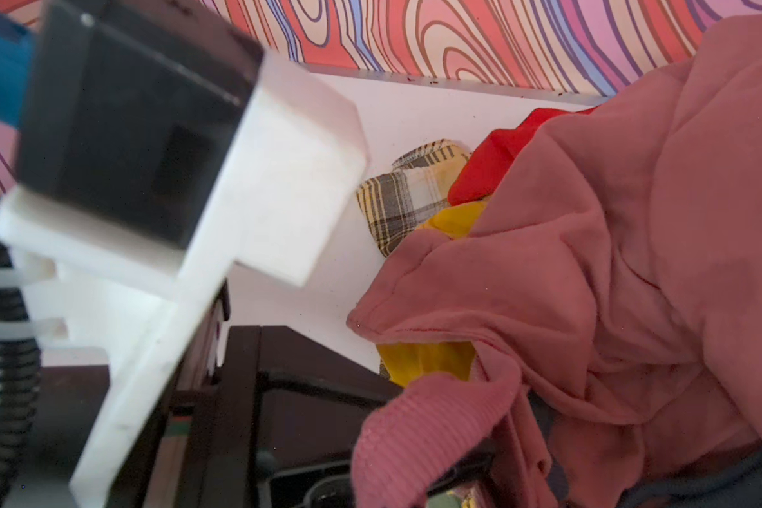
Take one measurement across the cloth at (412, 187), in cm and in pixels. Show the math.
True size ≈ 11.9 cm
Edges: (368, 224), (461, 148)
Size in the image = sqrt((461 - 368)^2 + (224 - 148)^2) = 120 px
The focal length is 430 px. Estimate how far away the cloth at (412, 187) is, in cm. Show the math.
Distance = focal length * true size / size in the image = 430 * 11.9 / 120 = 42.6 cm
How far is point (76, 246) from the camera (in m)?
0.065
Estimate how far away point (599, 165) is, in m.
0.224
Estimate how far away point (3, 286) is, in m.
0.073
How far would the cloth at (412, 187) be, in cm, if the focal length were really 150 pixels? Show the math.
Distance = focal length * true size / size in the image = 150 * 11.9 / 120 = 14.9 cm
